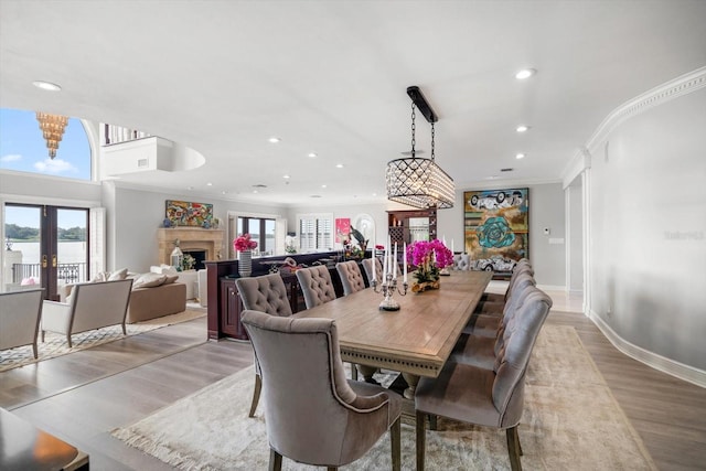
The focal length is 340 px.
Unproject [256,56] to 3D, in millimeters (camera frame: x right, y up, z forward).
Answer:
(-682, 1263, 2371)

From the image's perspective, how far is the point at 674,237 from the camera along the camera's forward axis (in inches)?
121

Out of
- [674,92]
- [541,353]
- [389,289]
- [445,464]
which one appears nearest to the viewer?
[445,464]

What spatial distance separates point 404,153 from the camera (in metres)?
5.23

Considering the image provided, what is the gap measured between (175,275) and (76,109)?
12.6 feet

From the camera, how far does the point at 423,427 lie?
1.79 m

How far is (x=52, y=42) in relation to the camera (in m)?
2.16

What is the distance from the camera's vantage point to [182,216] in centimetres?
884

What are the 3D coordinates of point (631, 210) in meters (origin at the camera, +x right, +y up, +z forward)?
(2.98, 0.27, 3.60)

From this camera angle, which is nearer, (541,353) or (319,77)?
(319,77)

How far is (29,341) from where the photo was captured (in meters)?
3.66

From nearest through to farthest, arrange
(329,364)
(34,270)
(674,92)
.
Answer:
(329,364) < (674,92) < (34,270)

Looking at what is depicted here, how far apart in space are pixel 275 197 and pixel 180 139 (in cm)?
648

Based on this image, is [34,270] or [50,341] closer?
[50,341]

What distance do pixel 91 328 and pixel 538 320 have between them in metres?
5.02

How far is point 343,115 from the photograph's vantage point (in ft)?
11.6

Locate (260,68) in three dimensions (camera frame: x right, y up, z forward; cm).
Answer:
(-70, 127, 255)

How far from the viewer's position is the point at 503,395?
166 cm

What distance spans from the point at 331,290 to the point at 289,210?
33.8ft

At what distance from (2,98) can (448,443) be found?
181 inches

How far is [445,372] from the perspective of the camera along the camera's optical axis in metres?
2.04

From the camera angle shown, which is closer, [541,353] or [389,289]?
[389,289]

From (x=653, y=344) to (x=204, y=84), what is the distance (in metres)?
4.89
